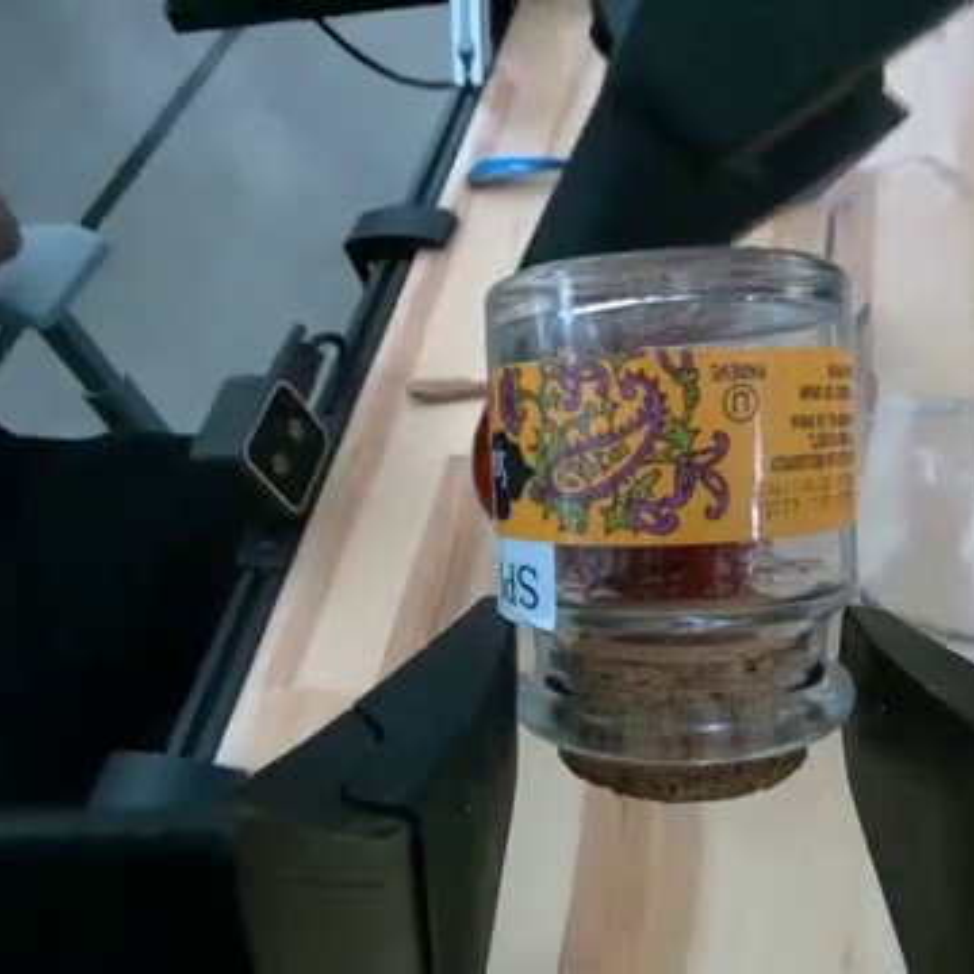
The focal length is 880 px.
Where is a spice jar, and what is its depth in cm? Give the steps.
Position in the image: (669, 353)
Opposite edges: (668, 252), (668, 799)
Apparent size = 799 - 252 = 547 px
Physical size ~ 5.2 cm
Distance from the camera = focal length * physical size / apparent size = 880 * 5.2 / 547 = 8.4 cm
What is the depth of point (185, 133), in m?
2.355
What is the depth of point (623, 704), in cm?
8.5
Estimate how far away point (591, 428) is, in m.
0.083
